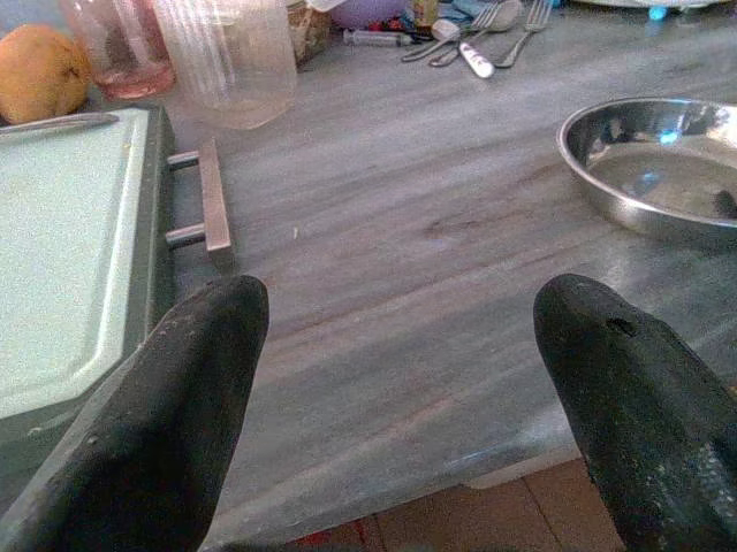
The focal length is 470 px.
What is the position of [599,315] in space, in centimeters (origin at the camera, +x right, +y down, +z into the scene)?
(3.9, 0.7, 8.0)

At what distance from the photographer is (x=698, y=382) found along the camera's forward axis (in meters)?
0.063

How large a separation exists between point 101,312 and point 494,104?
0.316 meters

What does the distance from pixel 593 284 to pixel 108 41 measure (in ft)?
1.511

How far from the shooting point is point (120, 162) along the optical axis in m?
0.284

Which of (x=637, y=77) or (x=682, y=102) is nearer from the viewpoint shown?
(x=682, y=102)

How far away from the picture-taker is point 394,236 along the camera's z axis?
24.8 centimetres

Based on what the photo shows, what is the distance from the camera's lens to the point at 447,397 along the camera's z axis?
6.85 inches

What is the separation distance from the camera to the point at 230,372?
7.9cm

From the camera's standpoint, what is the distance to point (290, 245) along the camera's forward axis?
0.814 ft

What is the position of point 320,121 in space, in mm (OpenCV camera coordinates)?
(-40, -123, 369)

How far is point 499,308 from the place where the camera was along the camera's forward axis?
0.205 metres

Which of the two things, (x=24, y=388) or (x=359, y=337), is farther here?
(x=359, y=337)

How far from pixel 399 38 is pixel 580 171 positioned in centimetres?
34.0

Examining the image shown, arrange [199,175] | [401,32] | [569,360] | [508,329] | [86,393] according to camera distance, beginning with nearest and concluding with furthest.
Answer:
[569,360], [86,393], [508,329], [199,175], [401,32]

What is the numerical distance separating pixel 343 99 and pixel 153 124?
6.12 inches

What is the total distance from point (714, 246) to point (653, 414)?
19.2 cm

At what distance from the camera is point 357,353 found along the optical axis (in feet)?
0.628

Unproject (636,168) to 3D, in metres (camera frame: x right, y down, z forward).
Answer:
(0.153, -0.062, 0.268)

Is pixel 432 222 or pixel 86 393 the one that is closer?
pixel 86 393

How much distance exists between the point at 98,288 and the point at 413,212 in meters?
0.160

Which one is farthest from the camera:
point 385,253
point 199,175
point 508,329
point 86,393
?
point 199,175

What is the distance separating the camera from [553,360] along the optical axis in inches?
3.67
